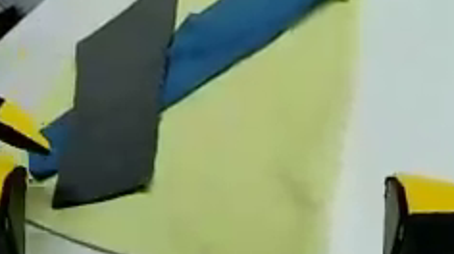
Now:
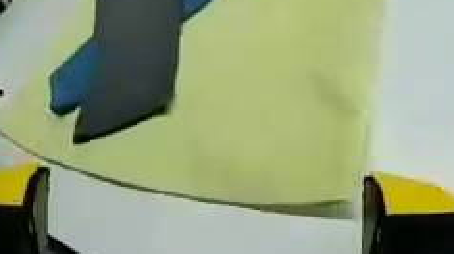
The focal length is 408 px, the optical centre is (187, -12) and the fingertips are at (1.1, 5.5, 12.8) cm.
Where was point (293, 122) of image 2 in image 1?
[264, 209]
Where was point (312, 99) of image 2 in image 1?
[281, 192]
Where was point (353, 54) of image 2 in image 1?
[319, 158]
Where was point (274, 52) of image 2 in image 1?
[248, 148]
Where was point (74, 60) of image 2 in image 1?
[52, 128]
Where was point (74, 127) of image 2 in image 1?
[52, 193]
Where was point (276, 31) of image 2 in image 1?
[250, 129]
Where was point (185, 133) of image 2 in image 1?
[163, 211]
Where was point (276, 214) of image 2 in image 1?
out of view
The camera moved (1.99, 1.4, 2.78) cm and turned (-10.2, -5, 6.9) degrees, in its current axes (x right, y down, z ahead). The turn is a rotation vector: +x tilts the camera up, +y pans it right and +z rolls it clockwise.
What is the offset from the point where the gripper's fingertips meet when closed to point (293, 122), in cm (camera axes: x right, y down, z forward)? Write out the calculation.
In image 1: (264, 209)
Lens distortion: too large to triangulate
Depth ≈ 16.9 cm
Right of the camera ≈ 4.7 cm
Down from the camera ≈ 5.9 cm
From the fingertips = (right, down, depth) − fingertips = (4.7, 5.9, 16.9) − (1.1, 5.5, 12.8) = (3.6, 0.4, 4.1) cm
Between the fingers? no
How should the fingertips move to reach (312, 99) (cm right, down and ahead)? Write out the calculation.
In image 1: (281, 192)
Lens distortion: too large to triangulate
Depth ≈ 17.2 cm
Right of the camera ≈ 5.6 cm
Down from the camera ≈ 5.0 cm
From the fingertips = (right, down, depth) − fingertips = (5.6, 5.0, 17.2) − (1.1, 5.5, 12.8) = (4.5, -0.5, 4.4) cm
Between the fingers? no
